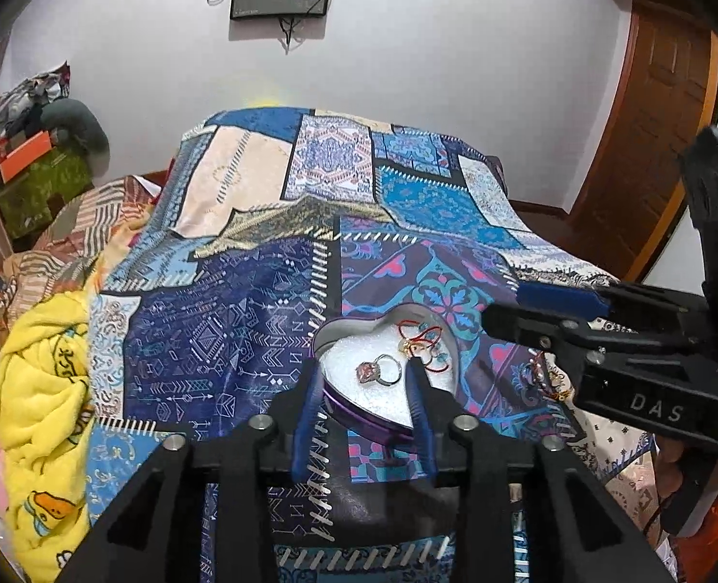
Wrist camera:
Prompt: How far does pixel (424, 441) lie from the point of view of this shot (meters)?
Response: I'd say 0.077 meters.

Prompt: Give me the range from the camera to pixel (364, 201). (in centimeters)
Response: Approximately 48.7 centimeters.

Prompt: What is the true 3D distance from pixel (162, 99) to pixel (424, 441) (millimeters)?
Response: 1512 millimeters

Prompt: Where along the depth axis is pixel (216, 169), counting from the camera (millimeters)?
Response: Somewhere near 434 millimeters.

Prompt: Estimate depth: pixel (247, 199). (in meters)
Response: 0.439 meters, roughly.

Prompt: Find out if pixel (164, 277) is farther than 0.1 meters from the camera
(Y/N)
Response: Y

